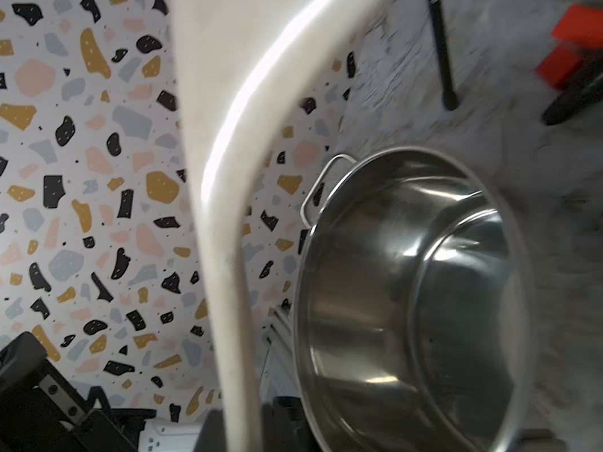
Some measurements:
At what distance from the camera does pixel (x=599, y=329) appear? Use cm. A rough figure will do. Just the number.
35
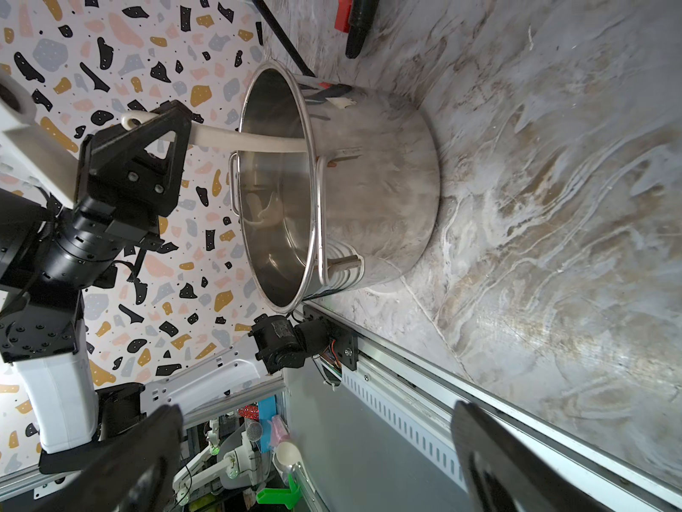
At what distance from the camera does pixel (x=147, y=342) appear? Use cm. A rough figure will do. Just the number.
69
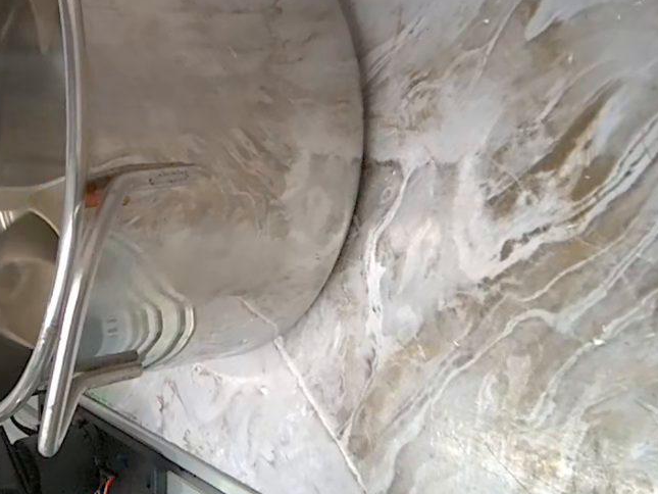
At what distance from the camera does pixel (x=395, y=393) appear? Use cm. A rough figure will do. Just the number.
35
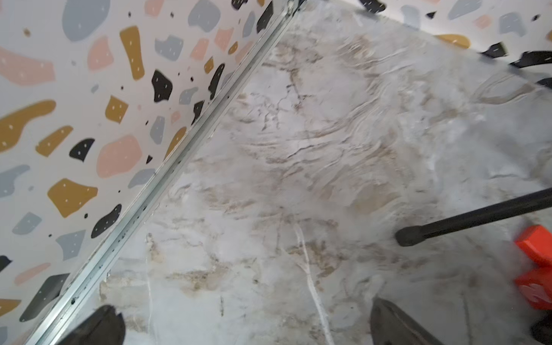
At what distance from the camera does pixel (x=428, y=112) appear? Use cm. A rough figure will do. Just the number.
37
